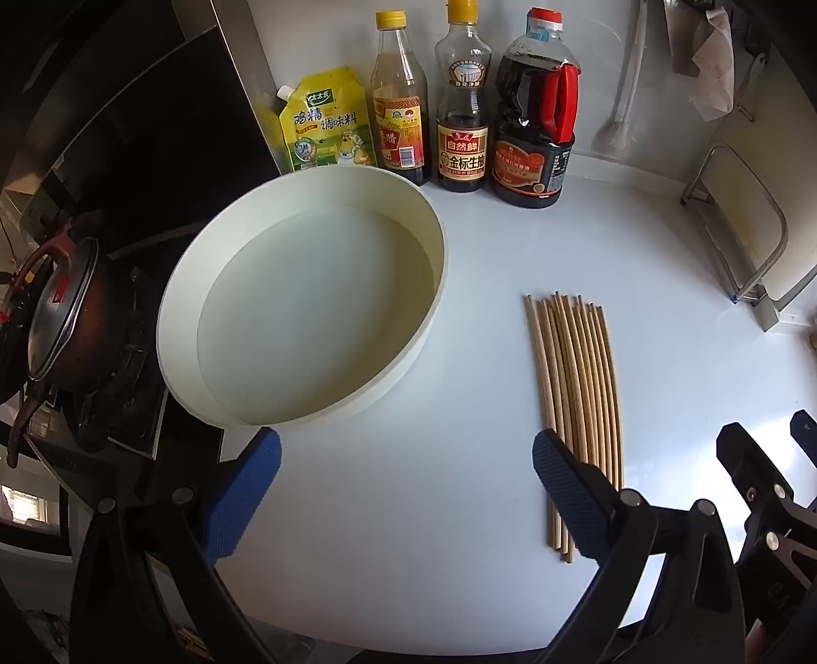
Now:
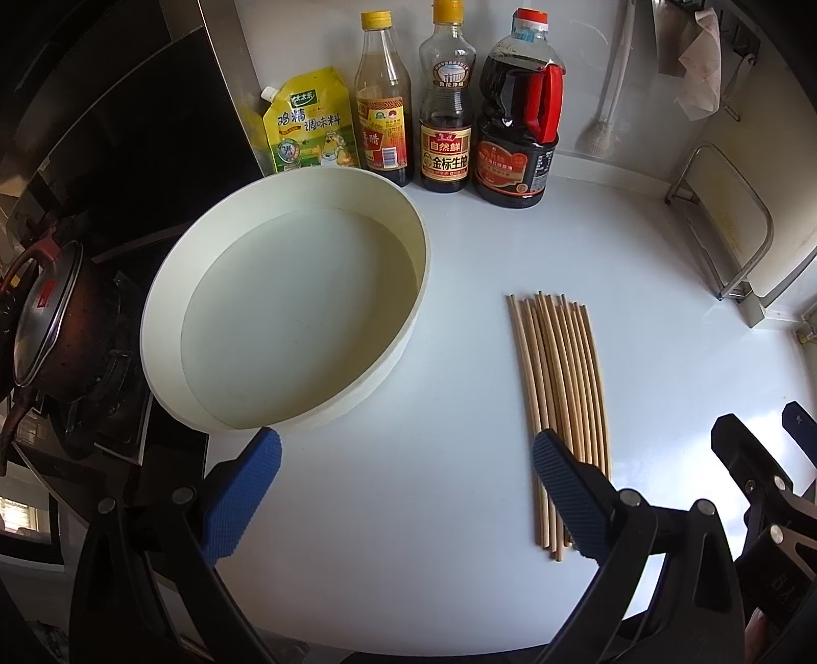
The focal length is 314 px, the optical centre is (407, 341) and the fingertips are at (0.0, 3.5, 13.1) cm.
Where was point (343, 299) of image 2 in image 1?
[360, 298]
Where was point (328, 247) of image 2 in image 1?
[345, 246]
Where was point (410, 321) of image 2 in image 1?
[428, 320]
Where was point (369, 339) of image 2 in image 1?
[386, 339]
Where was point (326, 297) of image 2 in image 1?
[344, 296]
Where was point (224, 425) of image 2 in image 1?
[240, 421]
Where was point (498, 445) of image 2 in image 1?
[513, 446]
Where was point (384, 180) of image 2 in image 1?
[401, 179]
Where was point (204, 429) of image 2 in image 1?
[219, 424]
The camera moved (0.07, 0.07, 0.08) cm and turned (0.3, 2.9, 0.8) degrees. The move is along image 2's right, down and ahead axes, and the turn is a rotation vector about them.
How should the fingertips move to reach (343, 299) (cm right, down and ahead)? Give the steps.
Same point in image 1: (360, 298)
Lens distortion: small
With the camera's turn undone = (360, 298) rotated by (-0.3, -2.9, -0.8) degrees = (343, 300)
Parallax in y = 300 - 299 = 1 px, too small to triangulate
Depth by eye: about 28.8 cm
Right of the camera: about -6.1 cm
Down from the camera: about -4.0 cm
From the fingertips = (right, down, depth) - fingertips = (-6.1, -4.0, 28.8) - (0.0, 3.5, 13.1) = (-6.1, -7.5, 15.7) cm
Is that point where the fingertips would close? no
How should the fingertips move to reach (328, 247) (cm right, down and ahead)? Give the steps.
Same point in image 1: (345, 246)
Lens distortion: small
With the camera's turn undone = (345, 246) rotated by (-0.3, -2.9, -0.8) degrees = (327, 248)
Parallax in x = 327 - 328 = -1 px, too small to triangulate
Depth by eye: about 31.7 cm
Right of the camera: about -8.5 cm
Down from the camera: about -10.1 cm
From the fingertips = (right, down, depth) - fingertips = (-8.5, -10.1, 31.7) - (0.0, 3.5, 13.1) = (-8.5, -13.6, 18.6) cm
Is that point where the fingertips would close? no
